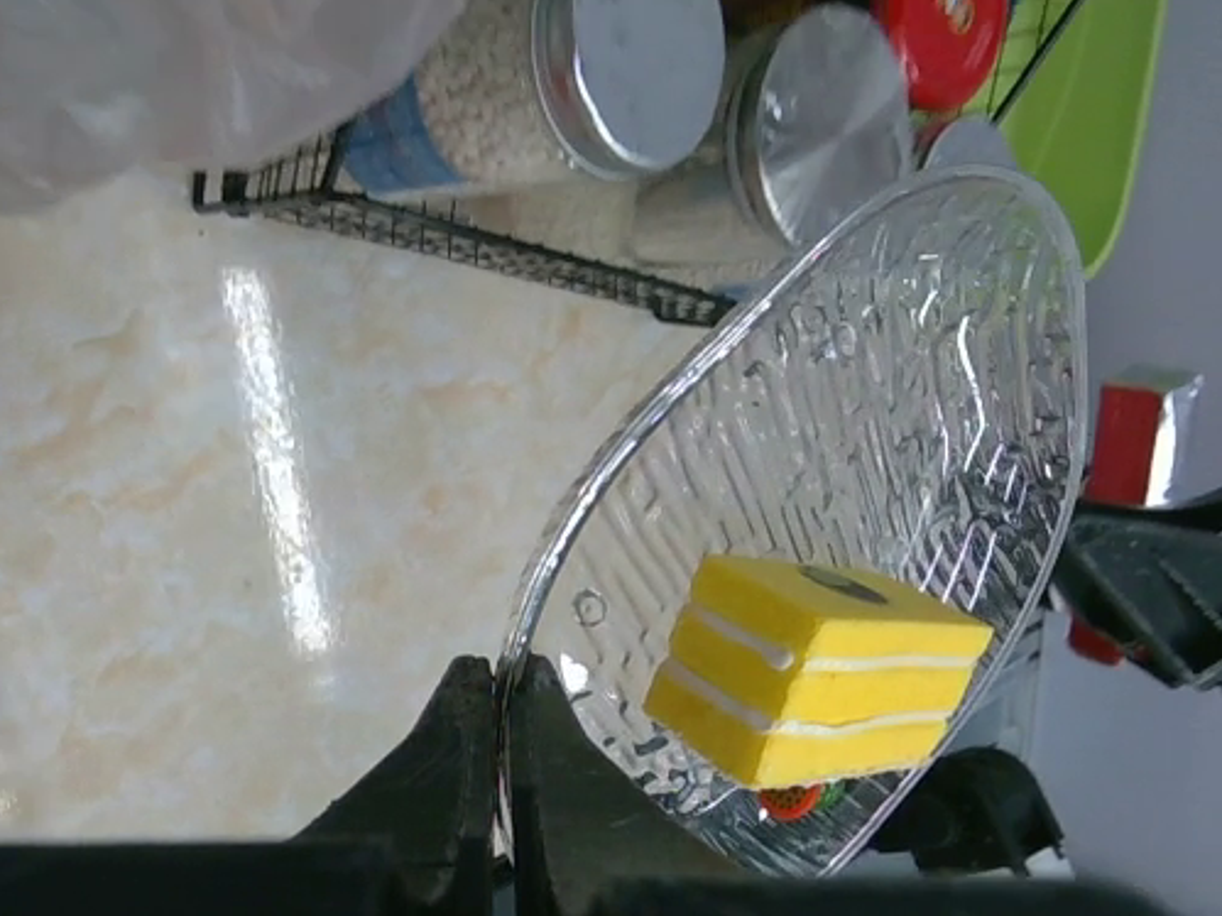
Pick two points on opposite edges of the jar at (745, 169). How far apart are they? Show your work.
True size ≈ 10.1 cm
Edge pixels: (633, 254), (895, 56)
Apparent size = √((895 - 633)² + (254 - 56)²) = 328 px
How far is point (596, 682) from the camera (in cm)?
16.4
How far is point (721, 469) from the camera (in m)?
0.162
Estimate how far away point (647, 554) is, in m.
0.159
